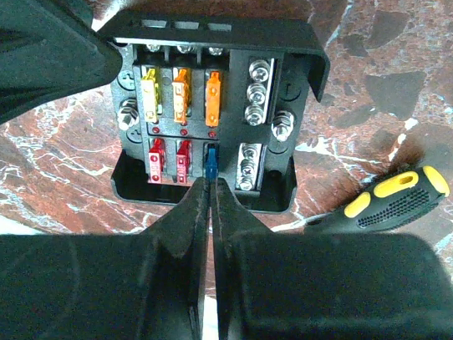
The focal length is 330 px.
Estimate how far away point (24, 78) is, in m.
0.098
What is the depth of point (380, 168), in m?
0.180
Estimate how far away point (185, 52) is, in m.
0.129
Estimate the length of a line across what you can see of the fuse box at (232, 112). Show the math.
True size ≈ 8.6 cm
Edges: (114, 106), (301, 117)
Size in pixels = √((301 − 114)² + (117 − 106)²) = 187 px
